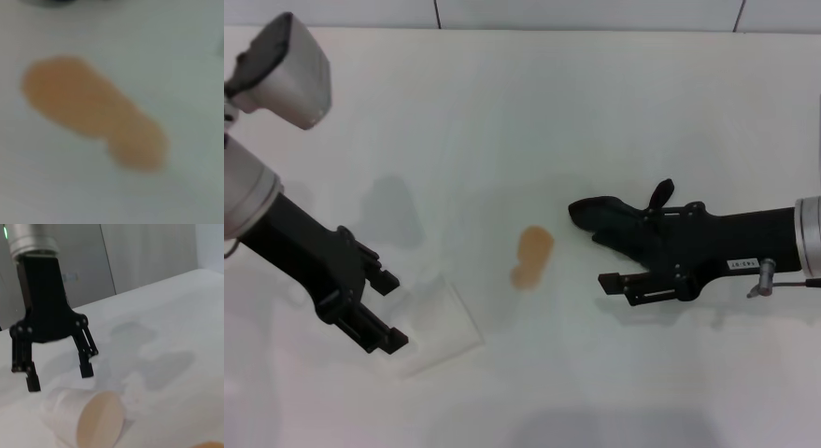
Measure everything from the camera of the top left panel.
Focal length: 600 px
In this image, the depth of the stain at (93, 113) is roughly 286mm.
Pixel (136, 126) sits 289mm from the camera.
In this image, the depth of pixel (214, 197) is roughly 282mm.
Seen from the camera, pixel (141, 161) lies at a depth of 281mm.
